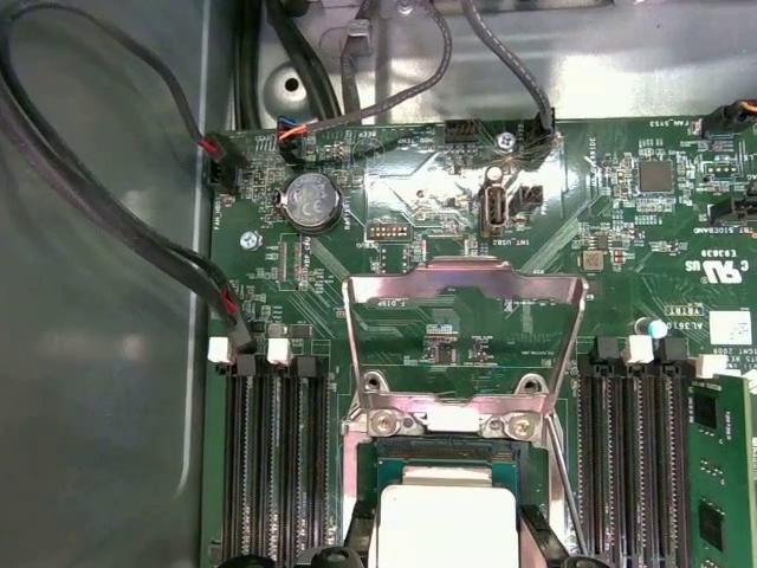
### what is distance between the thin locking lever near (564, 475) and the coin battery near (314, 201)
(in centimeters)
~12.8cm.

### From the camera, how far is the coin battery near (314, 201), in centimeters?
~17.0cm.

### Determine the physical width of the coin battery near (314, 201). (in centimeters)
~2.3cm.

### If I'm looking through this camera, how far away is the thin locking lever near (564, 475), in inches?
~6.2in.

